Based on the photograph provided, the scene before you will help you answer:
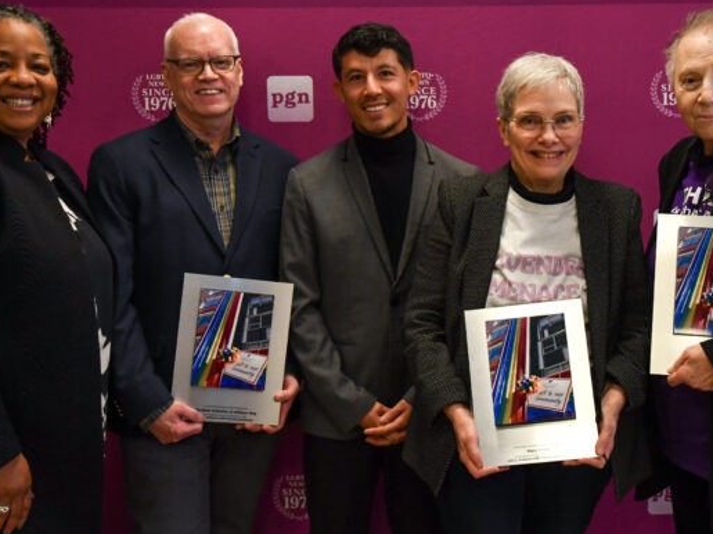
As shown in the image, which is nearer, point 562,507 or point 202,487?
point 562,507

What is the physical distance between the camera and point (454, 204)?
1.94 meters

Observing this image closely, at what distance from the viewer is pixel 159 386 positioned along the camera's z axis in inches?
86.8

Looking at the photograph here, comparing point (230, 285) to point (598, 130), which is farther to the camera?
point (598, 130)

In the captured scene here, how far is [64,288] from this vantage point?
173 centimetres

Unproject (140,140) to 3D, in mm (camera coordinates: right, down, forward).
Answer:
(-679, -399, 2319)

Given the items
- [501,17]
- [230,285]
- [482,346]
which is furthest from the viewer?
[501,17]

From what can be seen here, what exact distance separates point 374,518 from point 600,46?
2.00 meters

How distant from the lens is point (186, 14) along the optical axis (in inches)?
106

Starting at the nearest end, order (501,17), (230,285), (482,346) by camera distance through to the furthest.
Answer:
1. (482,346)
2. (230,285)
3. (501,17)

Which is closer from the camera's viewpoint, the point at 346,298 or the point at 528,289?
the point at 528,289

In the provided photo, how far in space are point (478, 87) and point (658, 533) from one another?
188 cm

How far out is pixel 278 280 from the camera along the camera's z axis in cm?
237

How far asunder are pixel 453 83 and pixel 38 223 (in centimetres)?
159

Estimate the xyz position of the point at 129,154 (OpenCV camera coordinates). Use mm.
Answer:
(-702, -349, 2282)

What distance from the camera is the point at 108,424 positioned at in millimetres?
2310

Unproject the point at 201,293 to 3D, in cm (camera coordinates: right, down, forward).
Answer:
(-46, 8, 219)

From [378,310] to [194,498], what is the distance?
0.83 meters

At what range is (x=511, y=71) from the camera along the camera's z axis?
1869 mm

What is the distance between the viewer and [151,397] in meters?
2.18

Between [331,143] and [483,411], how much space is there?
1328 millimetres

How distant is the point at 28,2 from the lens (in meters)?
2.69

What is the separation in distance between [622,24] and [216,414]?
6.56 feet
